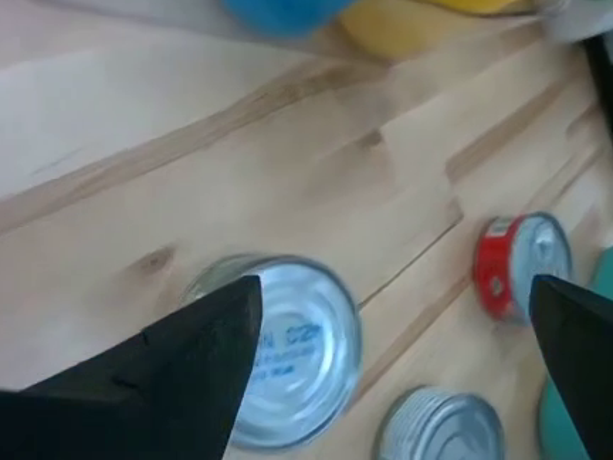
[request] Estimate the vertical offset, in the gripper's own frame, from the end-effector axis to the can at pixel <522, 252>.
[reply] 8.2 cm down.
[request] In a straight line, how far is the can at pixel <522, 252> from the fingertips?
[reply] ~24.0 cm.
